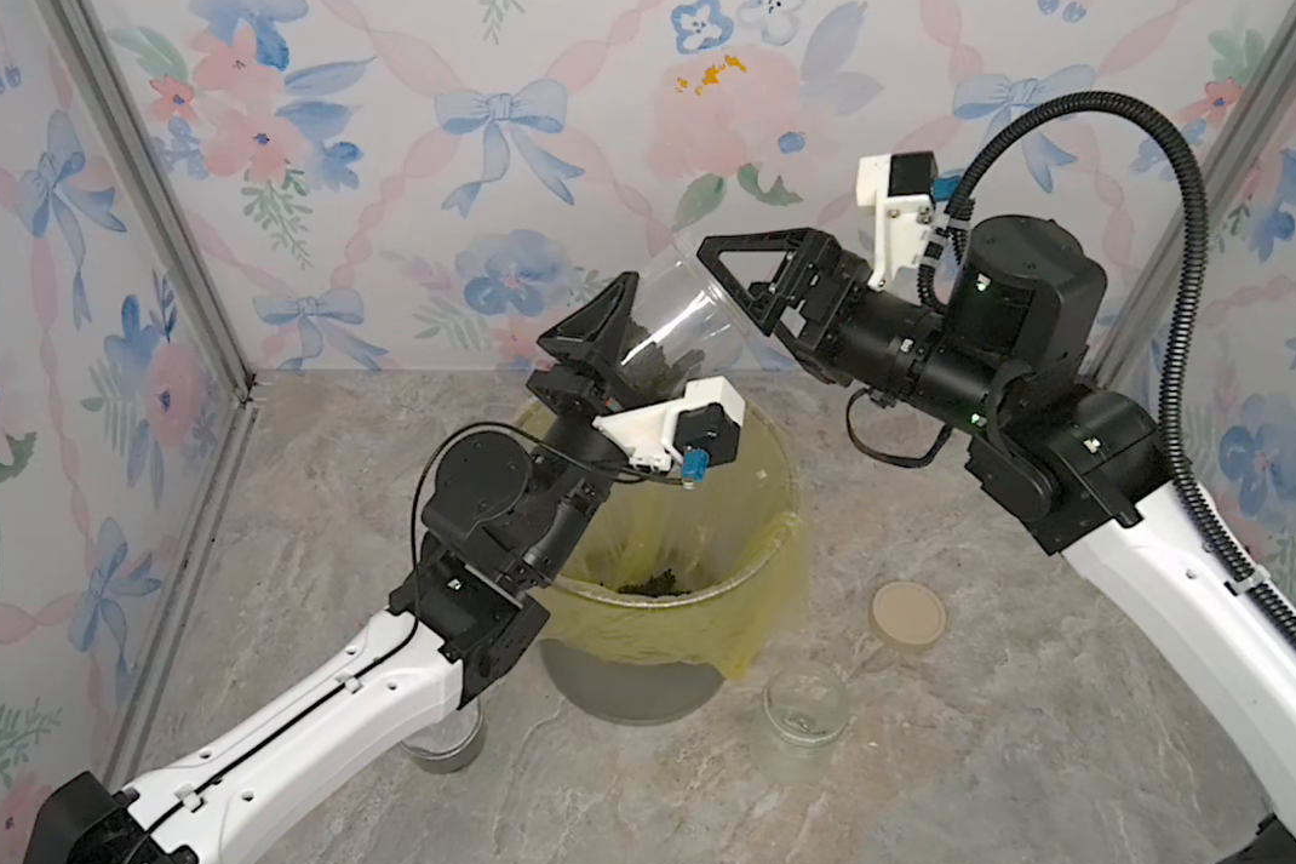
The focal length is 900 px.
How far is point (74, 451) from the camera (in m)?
0.904
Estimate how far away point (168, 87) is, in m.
0.949
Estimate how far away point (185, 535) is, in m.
1.134
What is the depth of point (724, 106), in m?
0.978
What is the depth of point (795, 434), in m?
1.182
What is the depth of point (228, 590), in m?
1.028
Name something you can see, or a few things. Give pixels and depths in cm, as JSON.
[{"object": "beige round jar lid", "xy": [909, 613], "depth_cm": 99.4}, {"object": "yellow plastic bin liner", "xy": [681, 576], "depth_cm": 96.8}]
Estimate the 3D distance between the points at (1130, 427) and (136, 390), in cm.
99.5
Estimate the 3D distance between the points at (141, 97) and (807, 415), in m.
0.857
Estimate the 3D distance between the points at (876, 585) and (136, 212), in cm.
93.5
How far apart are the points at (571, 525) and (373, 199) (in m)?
0.644
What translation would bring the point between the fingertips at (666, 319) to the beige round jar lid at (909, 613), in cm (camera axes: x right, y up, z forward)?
28.4, -26.4, 35.2
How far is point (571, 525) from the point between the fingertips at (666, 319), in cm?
16.6
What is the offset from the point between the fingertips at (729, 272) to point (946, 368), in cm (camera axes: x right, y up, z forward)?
11.4, -7.8, -9.7
